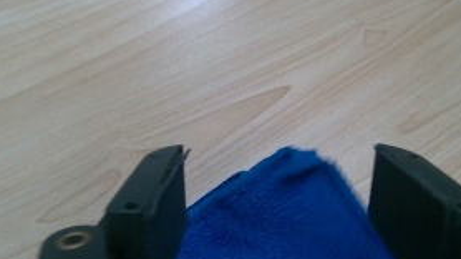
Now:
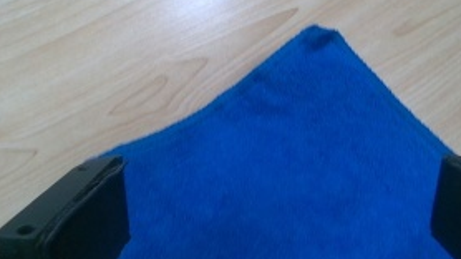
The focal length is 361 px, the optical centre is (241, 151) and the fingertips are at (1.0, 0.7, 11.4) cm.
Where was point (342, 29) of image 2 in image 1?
[337, 123]
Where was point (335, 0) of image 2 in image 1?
[334, 79]
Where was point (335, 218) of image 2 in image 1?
out of view
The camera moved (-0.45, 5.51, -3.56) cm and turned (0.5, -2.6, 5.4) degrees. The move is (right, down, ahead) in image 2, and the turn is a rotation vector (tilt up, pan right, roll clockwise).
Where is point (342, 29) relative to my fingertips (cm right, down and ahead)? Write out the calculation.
Match in image 1: (337, 123)
Lens distortion: small
Without the rotation = (337, 123) rotated by (-0.5, 2.6, -5.4) degrees = (352, 116)
Parallax in y = 116 - 29 = 87 px
Pixels from centre = 116 - 151 = -35 px
Depth = (focal length · move down - pixels from centre · move ahead) / parallax = (361 · 5.51 - (-35) · (-3.56)) / 87 = (1989.11 - 124.6) / 87 = 1864.51 / 87 = 21.4 cm
Right of the camera = (x - centre x) · depth / focal length = (342 - 241) · 21.4 / 361 = 6.0 cm
Down from the camera = (y - centre y) · depth / focal length = (29 - 151) · 21.4 / 361 = -7.2 cm
Offset = (right, down, depth) - fingertips = (6.0, -7.2, 21.4) - (1.0, 0.7, 11.4) = (5.0, -7.9, 10.0) cm
Between the fingers? no
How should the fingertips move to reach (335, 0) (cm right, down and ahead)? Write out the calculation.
Match in image 1: (334, 79)
Lens distortion: small
Without the rotation = (334, 79) rotated by (-0.5, 2.6, -5.4) degrees = (344, 72)
Parallax in y = 72 - 0 = 72 px
Pixels from centre = 72 - 151 = -79 px
Depth = (focal length · move down - pixels from centre · move ahead) / parallax = (361 · 5.51 - (-79) · (-3.56)) / 72 = (1989.11 - 281.24) / 72 = 1707.87 / 72 = 23.7 cm
Right of the camera = (x - centre x) · depth / focal length = (335 - 241) · 23.7 / 361 = 6.2 cm
Down from the camera = (y - centre y) · depth / focal length = (0 - 151) · 23.7 / 361 = -9.9 cm
Offset = (right, down, depth) - fingertips = (6.2, -9.9, 23.7) - (1.0, 0.7, 11.4) = (5.2, -10.6, 12.3) cm
Between the fingers? no
